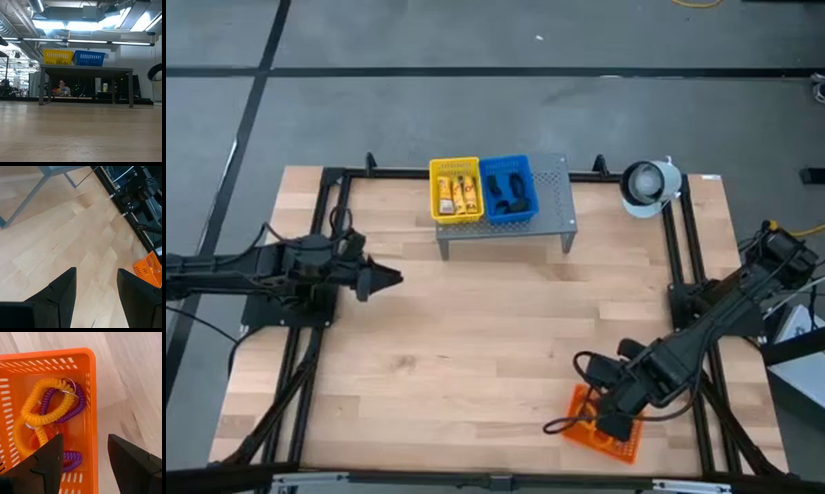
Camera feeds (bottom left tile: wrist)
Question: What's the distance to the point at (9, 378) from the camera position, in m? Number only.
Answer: 0.181

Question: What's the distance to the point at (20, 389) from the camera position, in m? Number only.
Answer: 0.189

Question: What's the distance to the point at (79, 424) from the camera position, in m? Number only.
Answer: 0.191

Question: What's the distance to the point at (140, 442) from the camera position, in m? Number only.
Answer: 0.190

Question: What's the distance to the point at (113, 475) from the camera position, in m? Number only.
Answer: 0.203

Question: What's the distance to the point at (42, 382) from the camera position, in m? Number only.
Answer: 0.164

